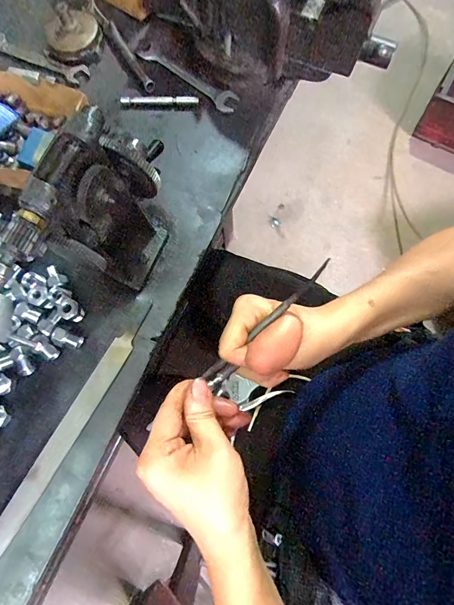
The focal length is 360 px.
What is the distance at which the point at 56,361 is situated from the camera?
403 millimetres

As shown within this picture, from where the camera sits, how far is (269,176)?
114.1 cm

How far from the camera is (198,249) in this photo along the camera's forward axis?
1.479 ft

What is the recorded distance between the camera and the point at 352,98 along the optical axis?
1.197m

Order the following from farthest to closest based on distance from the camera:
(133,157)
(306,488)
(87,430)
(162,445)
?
1. (306,488)
2. (87,430)
3. (133,157)
4. (162,445)

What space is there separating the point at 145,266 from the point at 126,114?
232 millimetres

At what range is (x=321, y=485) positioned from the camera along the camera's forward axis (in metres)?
0.437

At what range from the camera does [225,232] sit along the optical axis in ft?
3.568

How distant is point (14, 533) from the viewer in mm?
362

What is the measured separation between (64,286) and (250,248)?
2.434 feet

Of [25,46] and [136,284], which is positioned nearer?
[136,284]

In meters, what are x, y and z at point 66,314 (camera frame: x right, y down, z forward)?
(-0.176, 0.013, 0.395)

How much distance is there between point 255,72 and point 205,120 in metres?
0.100

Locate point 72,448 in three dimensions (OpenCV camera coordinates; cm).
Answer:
(-16.3, 15.5, 38.2)

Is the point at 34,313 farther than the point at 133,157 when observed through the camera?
Yes

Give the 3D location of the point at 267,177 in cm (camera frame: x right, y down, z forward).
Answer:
(12.6, -39.2, 113.8)

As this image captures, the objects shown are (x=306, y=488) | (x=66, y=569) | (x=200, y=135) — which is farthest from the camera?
(x=66, y=569)

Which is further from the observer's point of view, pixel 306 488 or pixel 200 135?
pixel 200 135

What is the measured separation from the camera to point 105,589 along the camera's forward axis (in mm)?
832

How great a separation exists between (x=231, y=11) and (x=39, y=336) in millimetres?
458

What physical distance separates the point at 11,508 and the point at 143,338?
8.44 inches

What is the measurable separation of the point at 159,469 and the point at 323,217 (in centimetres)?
101.5

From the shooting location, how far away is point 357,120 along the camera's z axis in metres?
1.208
